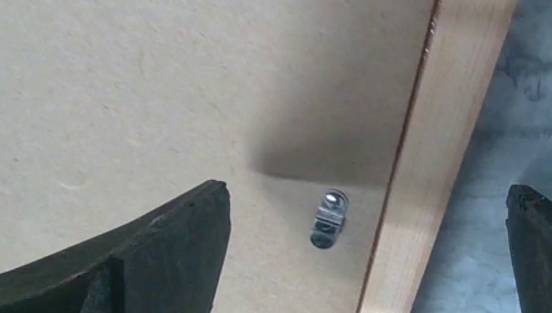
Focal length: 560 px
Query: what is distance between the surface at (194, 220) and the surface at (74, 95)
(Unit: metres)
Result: Around 0.074 metres.
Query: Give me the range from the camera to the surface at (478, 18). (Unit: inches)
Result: Its depth is about 4.2 inches.
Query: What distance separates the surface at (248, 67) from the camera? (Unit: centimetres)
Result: About 14.9 centimetres.
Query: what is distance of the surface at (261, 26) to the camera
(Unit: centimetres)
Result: Roughly 14.0 centimetres.
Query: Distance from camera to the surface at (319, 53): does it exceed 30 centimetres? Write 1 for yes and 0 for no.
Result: 0
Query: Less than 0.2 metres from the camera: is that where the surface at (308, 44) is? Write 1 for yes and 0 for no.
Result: 1
